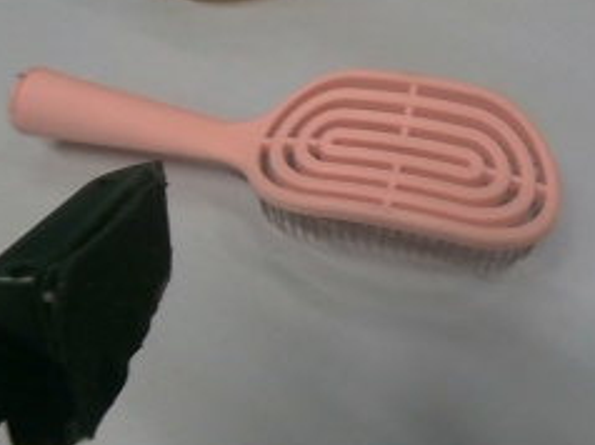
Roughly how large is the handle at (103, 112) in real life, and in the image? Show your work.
Real span: about 10.0 cm
Endpoints: (12, 97), (251, 137)
Span in pixels = sqrt((251 - 12)^2 + (137 - 97)^2) = 242 px
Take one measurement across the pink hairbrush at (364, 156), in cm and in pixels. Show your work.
Real span: about 21.9 cm
Endpoints: (10, 96), (558, 189)
Span in pixels = sqrt((558 - 10)^2 + (189 - 96)^2) = 556 px
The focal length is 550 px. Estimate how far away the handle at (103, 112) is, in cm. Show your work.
Depth = focal length * real span / span in pixels = 550 * 10.0 / 242 = 22.7 cm
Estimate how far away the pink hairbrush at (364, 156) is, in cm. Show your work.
Depth = focal length * real span / span in pixels = 550 * 21.9 / 556 = 21.7 cm
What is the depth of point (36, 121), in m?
0.225
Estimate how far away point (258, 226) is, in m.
0.221
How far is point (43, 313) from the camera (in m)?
0.061
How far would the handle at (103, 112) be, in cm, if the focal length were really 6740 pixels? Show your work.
Depth = focal length * real span / span in pixels = 6740 * 10.0 / 242 = 278.5 cm
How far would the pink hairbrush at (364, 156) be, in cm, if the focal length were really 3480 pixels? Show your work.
Depth = focal length * real span / span in pixels = 3480 * 21.9 / 556 = 137.1 cm
